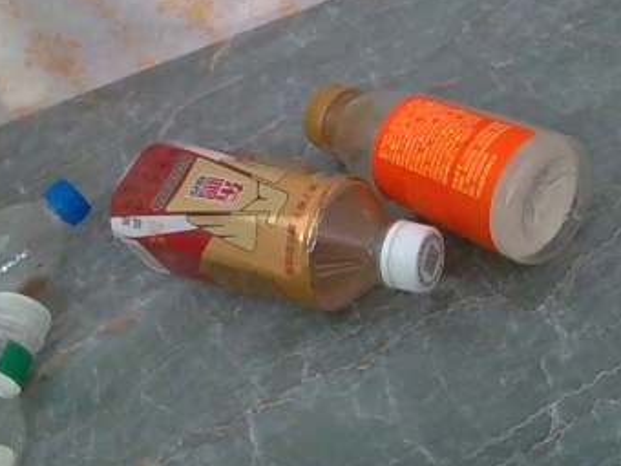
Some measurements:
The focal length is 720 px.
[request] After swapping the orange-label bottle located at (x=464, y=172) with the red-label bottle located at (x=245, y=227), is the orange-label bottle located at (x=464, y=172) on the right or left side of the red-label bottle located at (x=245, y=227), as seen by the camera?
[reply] left
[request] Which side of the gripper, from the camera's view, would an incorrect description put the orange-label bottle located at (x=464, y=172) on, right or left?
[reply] left
